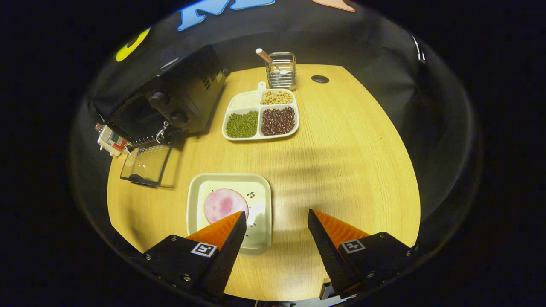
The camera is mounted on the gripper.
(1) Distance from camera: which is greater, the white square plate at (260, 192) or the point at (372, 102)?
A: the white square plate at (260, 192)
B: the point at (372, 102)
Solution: B
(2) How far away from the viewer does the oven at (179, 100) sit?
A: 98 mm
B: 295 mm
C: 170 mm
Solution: C
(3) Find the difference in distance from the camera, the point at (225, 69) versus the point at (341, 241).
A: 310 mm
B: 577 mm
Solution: A
